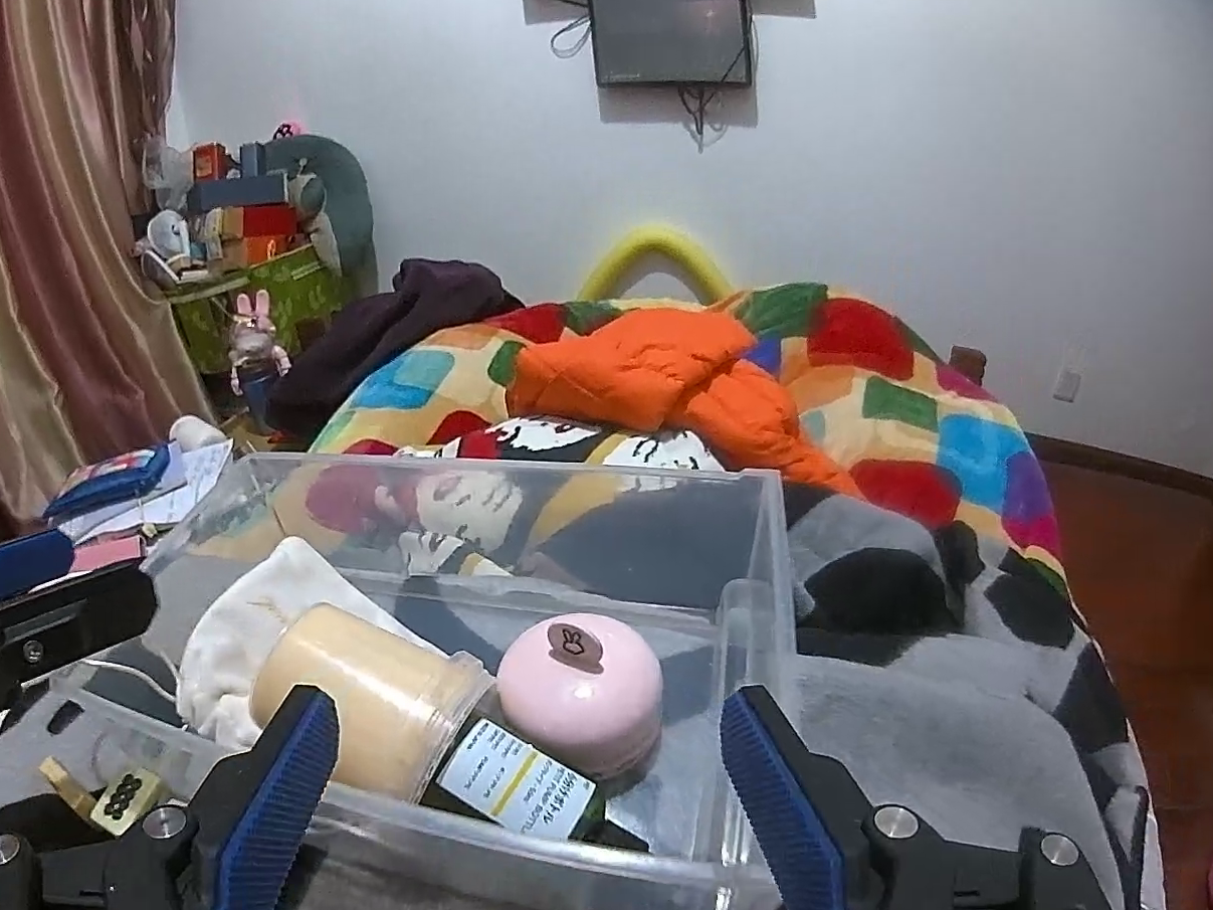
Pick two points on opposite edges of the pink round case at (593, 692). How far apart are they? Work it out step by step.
True size ≈ 6.3 cm
Edges: (510, 644), (660, 732)
Size in the image = √((660 − 510)² + (732 − 644)²) = 174 px
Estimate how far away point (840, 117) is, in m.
1.153
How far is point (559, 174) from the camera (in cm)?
151.1
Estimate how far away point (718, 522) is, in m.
0.248
